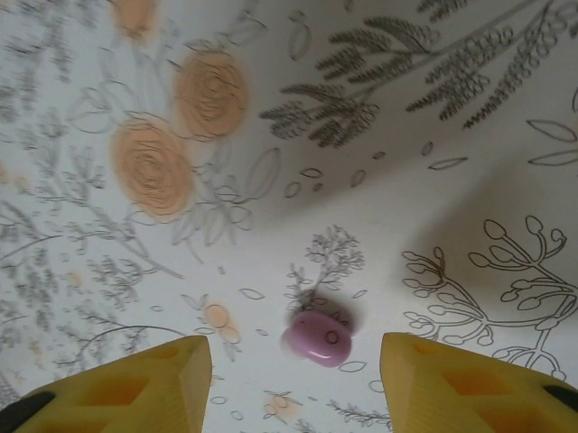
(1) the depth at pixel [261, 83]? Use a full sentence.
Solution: Pixel [261, 83] is at a depth of 103 mm.
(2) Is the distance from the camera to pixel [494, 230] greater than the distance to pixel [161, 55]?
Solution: no
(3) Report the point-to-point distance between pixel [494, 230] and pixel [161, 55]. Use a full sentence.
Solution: Measured in 3D, the distance from pixel [494, 230] to pixel [161, 55] is 113 mm.
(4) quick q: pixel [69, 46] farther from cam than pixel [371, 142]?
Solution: yes
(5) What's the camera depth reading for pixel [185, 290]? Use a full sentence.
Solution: The depth at pixel [185, 290] is 151 mm.
